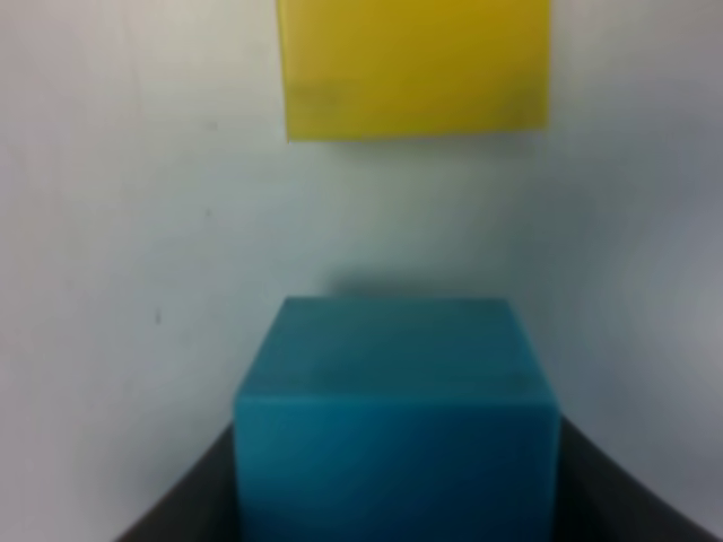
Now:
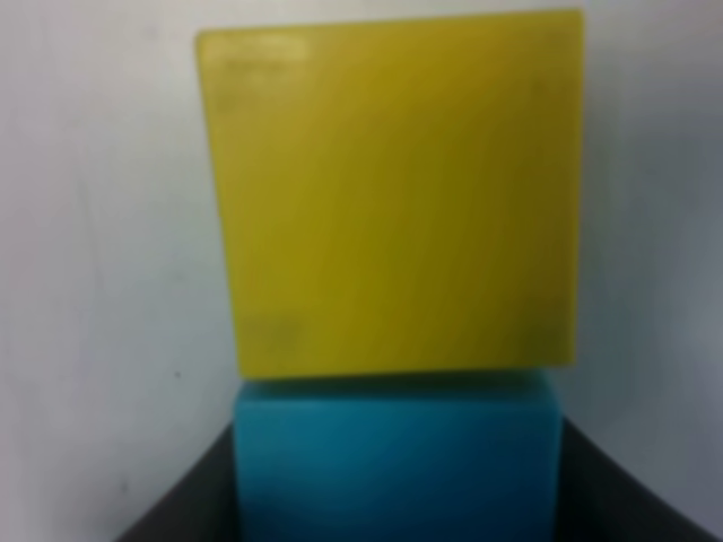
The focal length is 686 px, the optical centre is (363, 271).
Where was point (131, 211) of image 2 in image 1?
[172, 54]
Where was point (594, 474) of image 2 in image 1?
on the gripper
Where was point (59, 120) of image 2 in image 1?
out of view
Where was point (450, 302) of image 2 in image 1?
[454, 78]
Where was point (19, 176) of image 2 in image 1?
[77, 21]
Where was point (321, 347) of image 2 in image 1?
[350, 119]
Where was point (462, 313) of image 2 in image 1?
[463, 89]
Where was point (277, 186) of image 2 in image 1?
out of view
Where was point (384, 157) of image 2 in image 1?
out of view
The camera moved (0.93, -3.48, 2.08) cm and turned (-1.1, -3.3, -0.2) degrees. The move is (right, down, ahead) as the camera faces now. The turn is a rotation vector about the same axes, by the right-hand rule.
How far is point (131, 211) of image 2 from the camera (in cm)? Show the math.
In image 1: (172, 54)
Lens distortion: small
With the camera's turn undone = (172, 54) rotated by (1.1, 3.3, 0.2) degrees = (214, 42)
Parallax in y = 42 - 211 = -169 px
Pixels from centre = 42 - 271 = -229 px
Depth = (focal length · move down - pixels from centre · move ahead) / parallax = (686 · (-3.48) - (-229) · 2.08) / (-169) = (-2387.28 - (-476.32)) / (-169) = -1910.96 / (-169) = 11.3 cm
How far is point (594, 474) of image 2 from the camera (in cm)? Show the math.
In image 1: it moves with the camera, so can't triangulate
Depth by eye ≈ 10.2 cm
